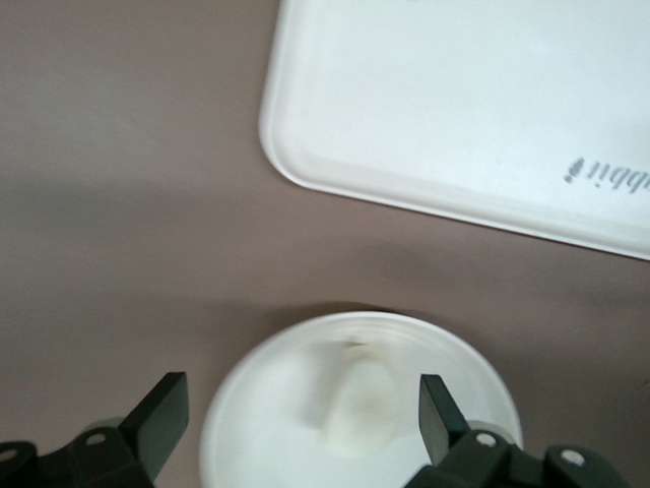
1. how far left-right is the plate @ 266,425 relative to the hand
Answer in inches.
left: 1.2 in
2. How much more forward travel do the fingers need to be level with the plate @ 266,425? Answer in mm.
90 mm
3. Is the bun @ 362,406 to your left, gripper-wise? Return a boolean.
false
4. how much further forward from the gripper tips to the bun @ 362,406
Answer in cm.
7.8 cm
